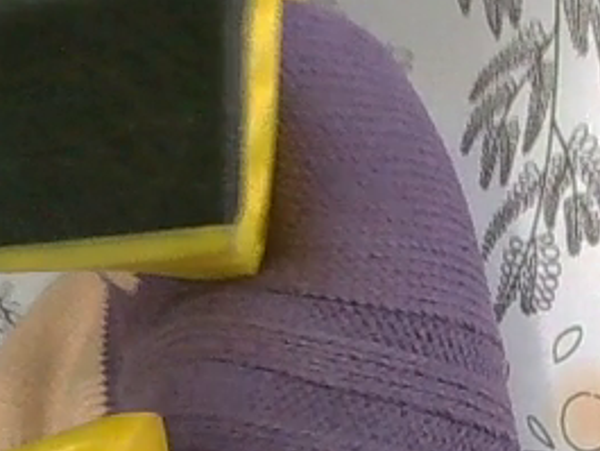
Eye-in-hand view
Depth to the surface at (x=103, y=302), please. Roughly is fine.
168 mm.
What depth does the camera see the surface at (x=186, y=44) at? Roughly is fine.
76 mm.
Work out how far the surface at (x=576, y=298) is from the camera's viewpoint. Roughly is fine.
139 mm.
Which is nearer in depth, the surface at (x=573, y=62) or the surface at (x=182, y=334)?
The surface at (x=182, y=334).
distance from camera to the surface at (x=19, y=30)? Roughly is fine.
76 mm.
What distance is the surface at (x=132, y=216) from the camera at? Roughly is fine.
96 mm.
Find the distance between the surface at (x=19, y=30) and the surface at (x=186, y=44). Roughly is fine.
14 mm.
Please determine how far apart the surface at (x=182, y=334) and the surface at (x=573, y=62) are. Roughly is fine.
78 mm.
